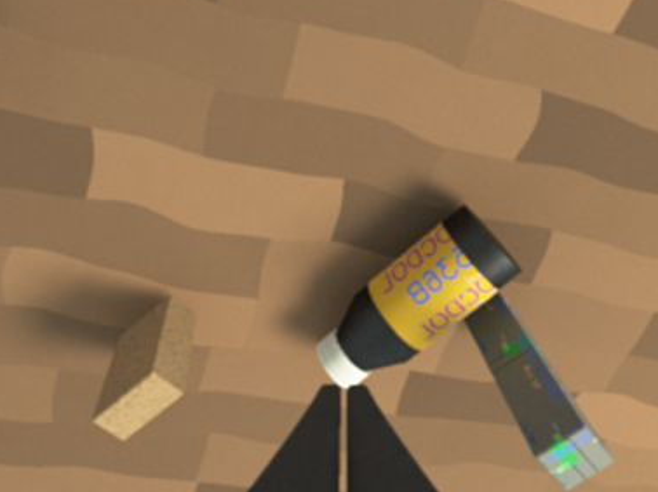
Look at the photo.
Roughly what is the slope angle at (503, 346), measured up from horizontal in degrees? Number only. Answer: 90
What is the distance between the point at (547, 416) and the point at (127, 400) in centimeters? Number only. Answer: 18.5
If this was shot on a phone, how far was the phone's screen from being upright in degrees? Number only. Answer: 60
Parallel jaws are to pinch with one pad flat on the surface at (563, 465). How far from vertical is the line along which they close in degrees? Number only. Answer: 0
